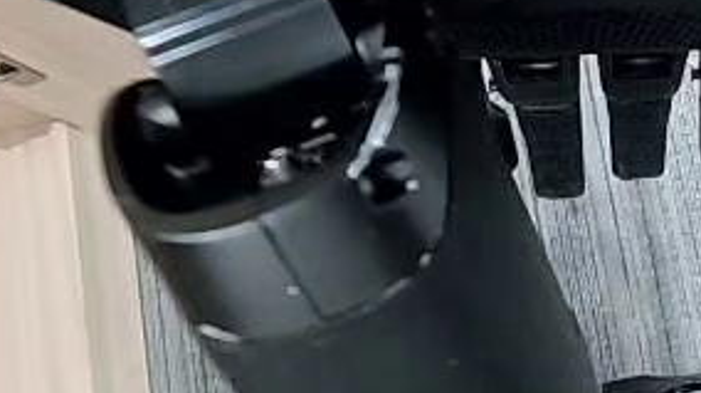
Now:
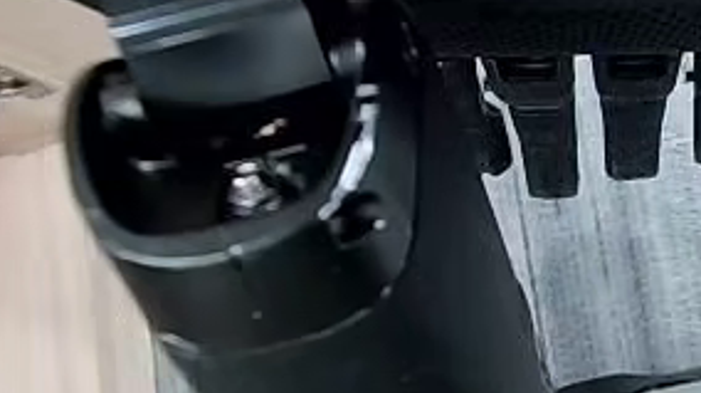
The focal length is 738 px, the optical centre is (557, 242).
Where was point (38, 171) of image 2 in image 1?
[25, 166]
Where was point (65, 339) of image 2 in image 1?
[55, 343]
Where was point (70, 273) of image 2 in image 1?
[60, 273]
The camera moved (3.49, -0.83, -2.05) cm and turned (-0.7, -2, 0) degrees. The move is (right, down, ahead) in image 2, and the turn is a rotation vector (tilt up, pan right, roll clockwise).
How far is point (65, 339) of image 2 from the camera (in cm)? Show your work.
Match in image 1: (55, 343)
Lens distortion: small
Corrected for the turn = (55, 343) rotated by (0.7, 2, 0) degrees = (93, 332)
Shift in x = 93 - 65 = 28 px
Pixels from centre = 93 - 557 = -464 px
Depth = (focal length × move right - pixels from centre × move ahead) / shift = (738 × 3.49 - (-464) × (-2.05)) / 28 = (2575.62 - 951.2) / 28 = 1624.42 / 28 = 58.0 cm
